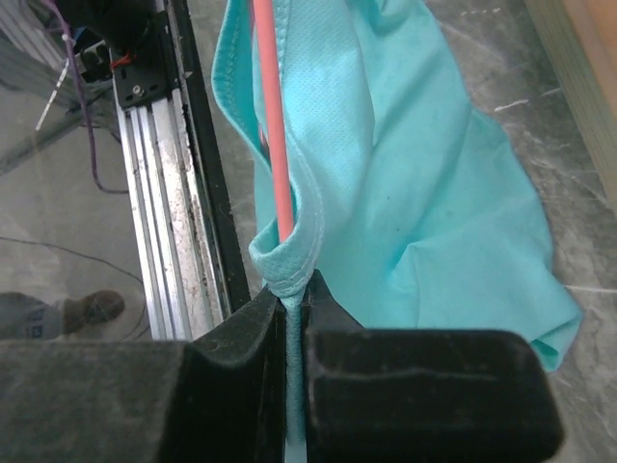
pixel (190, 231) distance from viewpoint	42.9 centimeters
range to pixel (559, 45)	33.5 centimeters
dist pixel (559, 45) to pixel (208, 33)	37.8 centimeters
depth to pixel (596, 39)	30.3 centimeters
